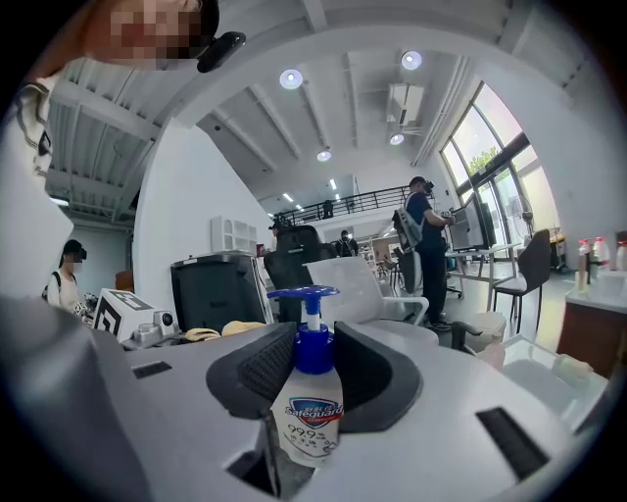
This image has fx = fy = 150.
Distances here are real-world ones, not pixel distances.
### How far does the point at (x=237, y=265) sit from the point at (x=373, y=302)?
93.4cm

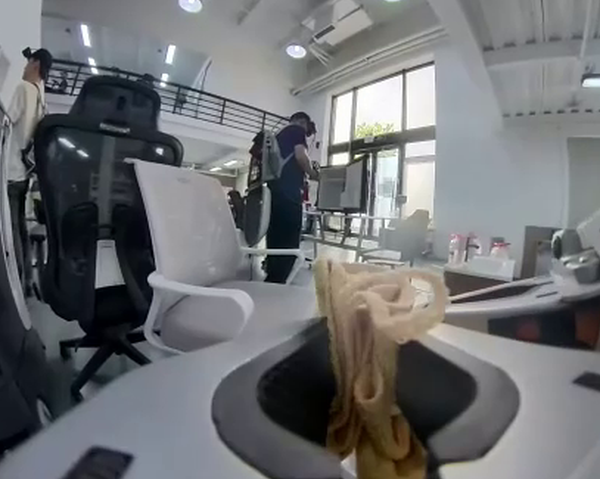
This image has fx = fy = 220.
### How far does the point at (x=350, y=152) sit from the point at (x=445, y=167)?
260.9cm

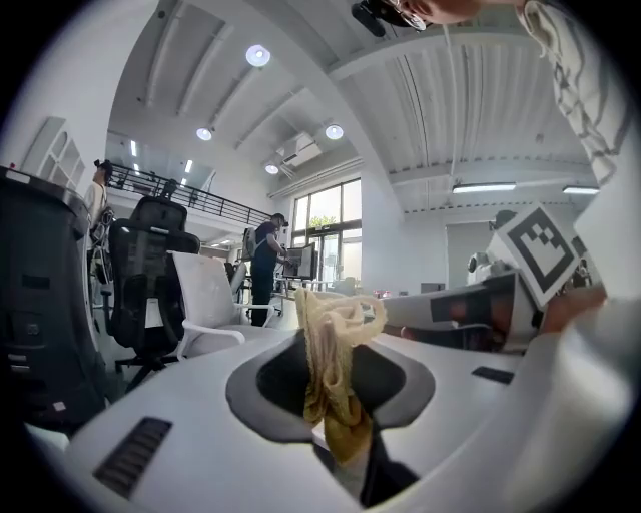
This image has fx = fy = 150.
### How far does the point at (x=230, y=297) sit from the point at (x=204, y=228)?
519.0cm

